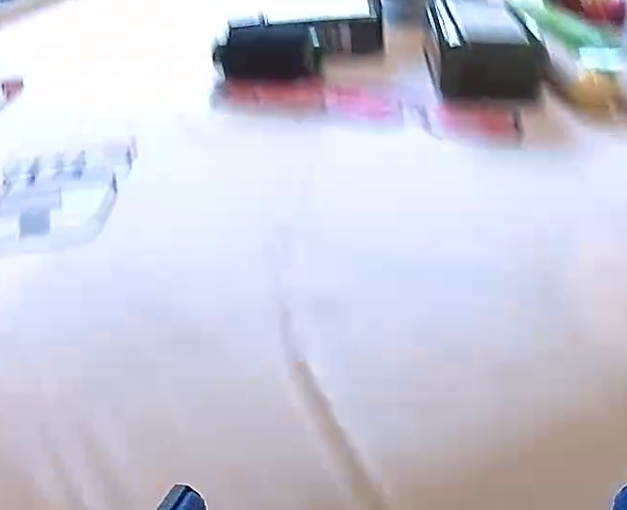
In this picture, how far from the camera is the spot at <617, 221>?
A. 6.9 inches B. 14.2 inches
A
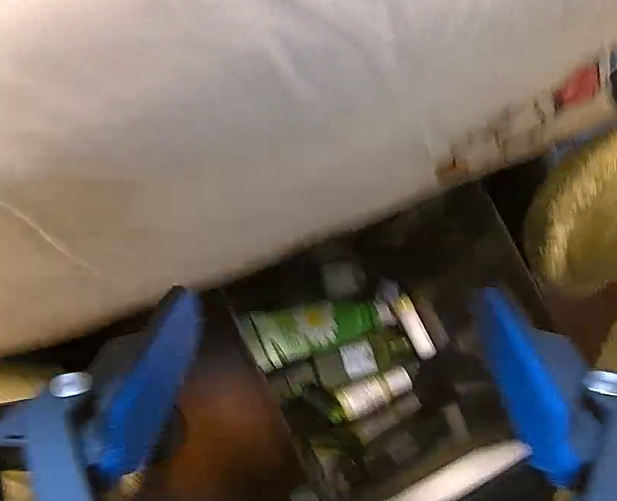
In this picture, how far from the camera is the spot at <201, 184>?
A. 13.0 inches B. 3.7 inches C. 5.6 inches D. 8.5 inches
C
